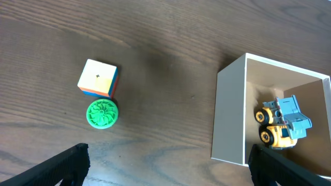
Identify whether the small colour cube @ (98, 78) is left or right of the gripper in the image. left
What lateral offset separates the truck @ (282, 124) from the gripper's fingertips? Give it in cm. right 22.4
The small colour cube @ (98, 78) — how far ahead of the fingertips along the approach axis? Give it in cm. 18.6
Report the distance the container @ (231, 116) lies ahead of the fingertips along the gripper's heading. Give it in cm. 17.5
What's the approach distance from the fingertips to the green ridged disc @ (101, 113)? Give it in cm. 16.8
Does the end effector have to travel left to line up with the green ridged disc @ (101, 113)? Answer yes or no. Yes
